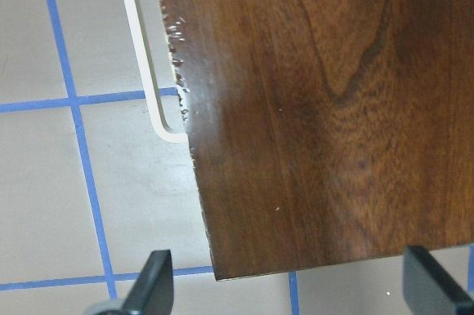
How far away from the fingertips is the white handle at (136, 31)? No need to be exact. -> ~0.20 m
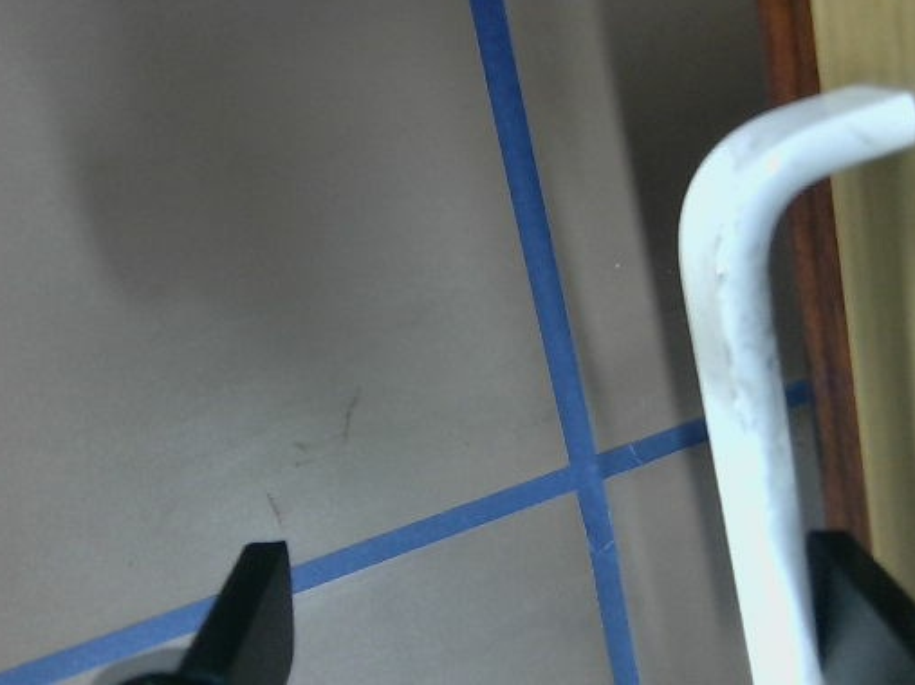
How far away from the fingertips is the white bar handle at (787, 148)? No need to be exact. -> ~0.09 m
